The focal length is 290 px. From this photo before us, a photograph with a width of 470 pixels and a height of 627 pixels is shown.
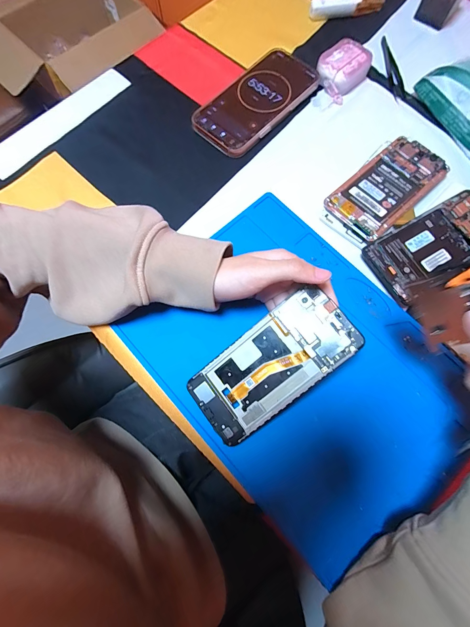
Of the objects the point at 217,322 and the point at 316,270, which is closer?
the point at 316,270

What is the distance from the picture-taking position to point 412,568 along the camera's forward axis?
0.20m

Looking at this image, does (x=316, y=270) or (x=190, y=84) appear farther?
(x=190, y=84)

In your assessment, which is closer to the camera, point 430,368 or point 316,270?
point 316,270

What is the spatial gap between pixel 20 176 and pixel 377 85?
18.20 inches

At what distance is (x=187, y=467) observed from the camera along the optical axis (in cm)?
51.9

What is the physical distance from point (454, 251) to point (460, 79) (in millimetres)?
220

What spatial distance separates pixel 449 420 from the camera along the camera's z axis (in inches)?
10.47

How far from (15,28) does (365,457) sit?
118.6 cm

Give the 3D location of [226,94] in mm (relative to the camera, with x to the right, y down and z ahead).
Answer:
(-11, -276, 369)

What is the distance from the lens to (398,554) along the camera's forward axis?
20.9cm

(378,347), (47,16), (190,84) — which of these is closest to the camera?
(378,347)

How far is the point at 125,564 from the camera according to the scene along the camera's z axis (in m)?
0.34

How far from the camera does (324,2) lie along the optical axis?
0.41 m

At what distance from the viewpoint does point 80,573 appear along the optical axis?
0.28 meters

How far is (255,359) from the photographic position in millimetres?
262

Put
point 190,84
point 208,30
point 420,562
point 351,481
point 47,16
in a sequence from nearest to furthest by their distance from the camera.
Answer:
point 420,562 → point 351,481 → point 190,84 → point 208,30 → point 47,16

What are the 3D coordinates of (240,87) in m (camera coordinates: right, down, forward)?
(0.007, -0.286, 0.370)

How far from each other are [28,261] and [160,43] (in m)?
0.37

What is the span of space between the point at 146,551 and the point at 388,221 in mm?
487

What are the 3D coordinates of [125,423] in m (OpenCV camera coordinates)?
(-0.189, 0.191, 0.506)

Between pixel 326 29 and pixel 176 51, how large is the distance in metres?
0.22

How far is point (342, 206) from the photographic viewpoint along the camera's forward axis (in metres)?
0.32
